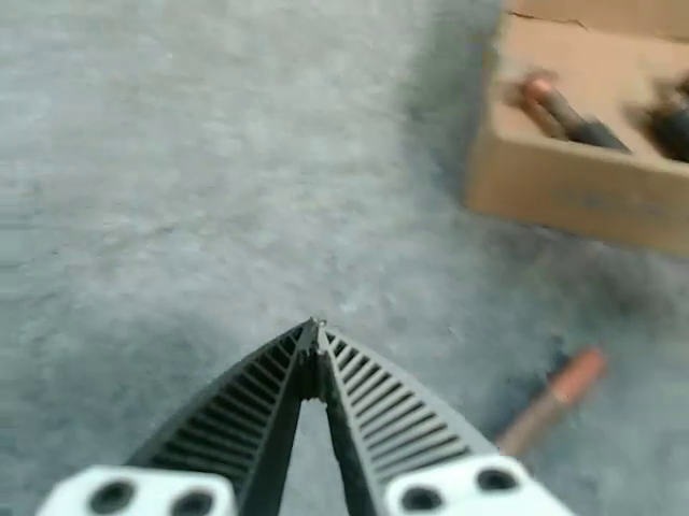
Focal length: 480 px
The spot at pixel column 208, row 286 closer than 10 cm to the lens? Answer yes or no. No.
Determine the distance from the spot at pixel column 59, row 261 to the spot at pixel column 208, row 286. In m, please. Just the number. 0.067
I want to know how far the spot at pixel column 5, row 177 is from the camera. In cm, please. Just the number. 23.4
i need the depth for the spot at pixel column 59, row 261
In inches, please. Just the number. 8.3
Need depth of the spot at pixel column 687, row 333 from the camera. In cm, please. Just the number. 19.6
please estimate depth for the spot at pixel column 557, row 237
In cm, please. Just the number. 21.7
